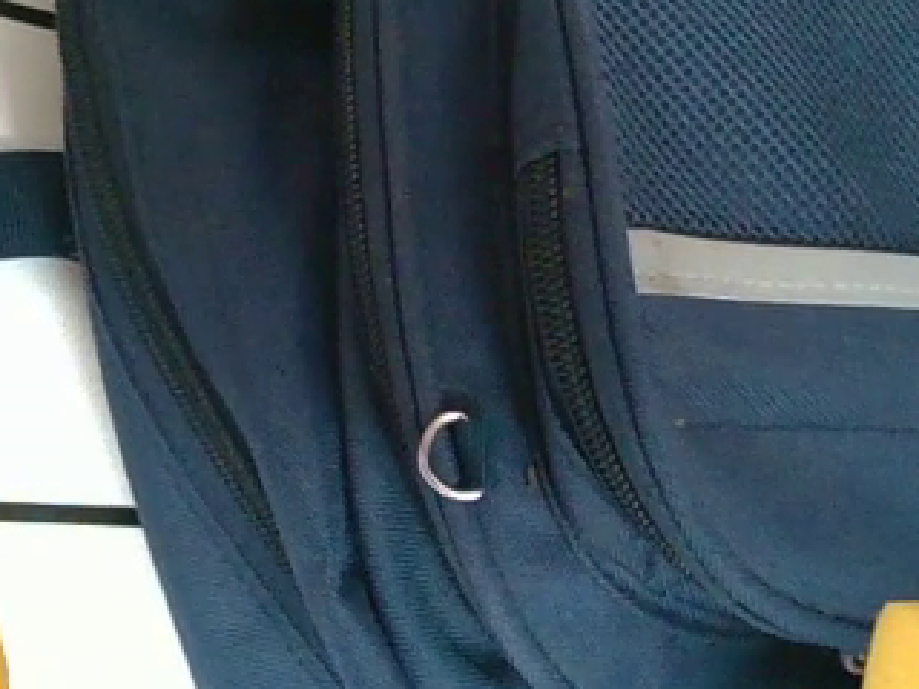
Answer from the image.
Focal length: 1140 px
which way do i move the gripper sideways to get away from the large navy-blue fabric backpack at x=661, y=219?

Left

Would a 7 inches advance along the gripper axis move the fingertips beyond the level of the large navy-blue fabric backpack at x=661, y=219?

Yes

